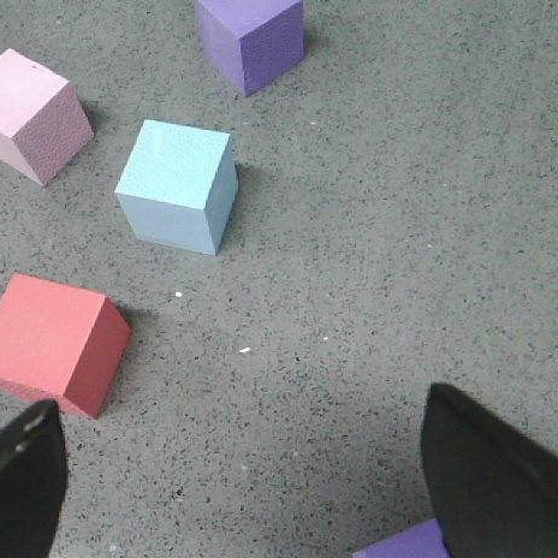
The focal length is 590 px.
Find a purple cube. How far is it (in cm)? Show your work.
Location: (250, 36)
Endpoints: (203, 48), (303, 48)
Size in the image = 303 - 203 = 100 px
Physical size ≈ 8.0 cm
Depth = focal length * physical size / size in the image = 590 * 8.0 / 100 = 47.2 cm
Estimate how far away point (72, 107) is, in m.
0.435
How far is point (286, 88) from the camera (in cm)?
47.9
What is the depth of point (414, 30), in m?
0.496
